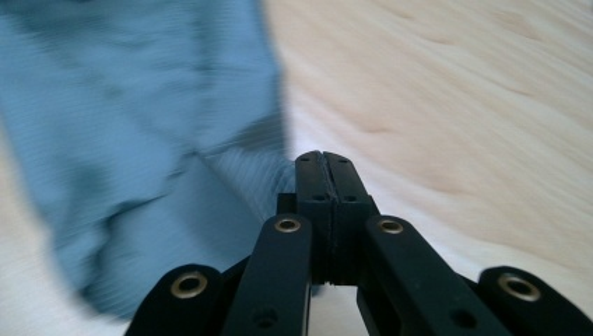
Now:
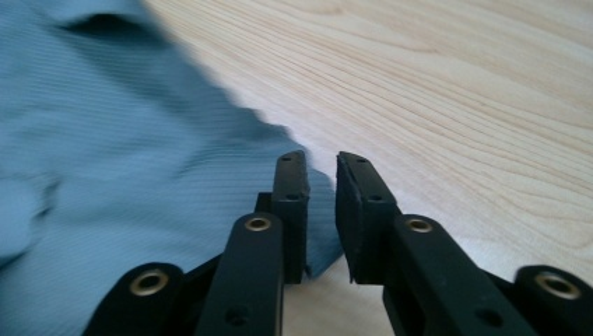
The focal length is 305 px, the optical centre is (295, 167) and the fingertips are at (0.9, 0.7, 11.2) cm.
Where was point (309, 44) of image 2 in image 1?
[422, 65]
